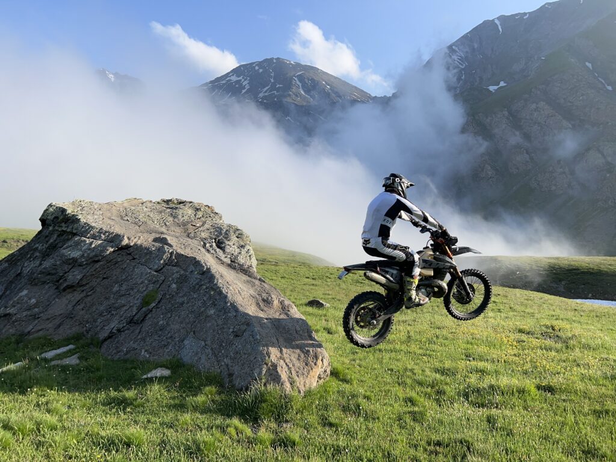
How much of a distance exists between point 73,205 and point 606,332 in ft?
97.0

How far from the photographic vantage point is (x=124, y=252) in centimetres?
1533

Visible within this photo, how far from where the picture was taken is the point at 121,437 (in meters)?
7.23

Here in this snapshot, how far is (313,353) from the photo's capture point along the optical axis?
10.9m

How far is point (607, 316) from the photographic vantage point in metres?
29.3

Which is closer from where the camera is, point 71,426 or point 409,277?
point 71,426

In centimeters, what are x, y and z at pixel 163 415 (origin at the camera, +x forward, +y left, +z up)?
(843, 340, -434)

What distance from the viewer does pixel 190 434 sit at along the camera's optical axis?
24.5 ft

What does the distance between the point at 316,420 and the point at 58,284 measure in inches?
515

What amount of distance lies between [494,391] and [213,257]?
1149 centimetres

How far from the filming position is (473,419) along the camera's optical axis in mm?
8555

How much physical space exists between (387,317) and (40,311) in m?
14.1

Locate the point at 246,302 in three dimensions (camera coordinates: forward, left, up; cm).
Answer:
(1223, 210, -245)

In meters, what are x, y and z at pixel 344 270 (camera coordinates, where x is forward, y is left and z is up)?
(12.00, -1.24, -1.32)

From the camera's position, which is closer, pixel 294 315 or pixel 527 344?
pixel 294 315

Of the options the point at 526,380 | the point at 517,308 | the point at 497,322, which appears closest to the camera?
the point at 526,380

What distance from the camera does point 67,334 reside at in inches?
547

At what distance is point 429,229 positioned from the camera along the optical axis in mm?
12570

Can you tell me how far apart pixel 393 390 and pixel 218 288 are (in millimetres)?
6522

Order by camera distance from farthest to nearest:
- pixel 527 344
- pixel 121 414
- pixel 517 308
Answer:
pixel 517 308, pixel 527 344, pixel 121 414

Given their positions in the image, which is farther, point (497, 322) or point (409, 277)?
point (497, 322)

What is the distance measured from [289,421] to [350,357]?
5.41 metres

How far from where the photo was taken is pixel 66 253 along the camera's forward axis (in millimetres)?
15633
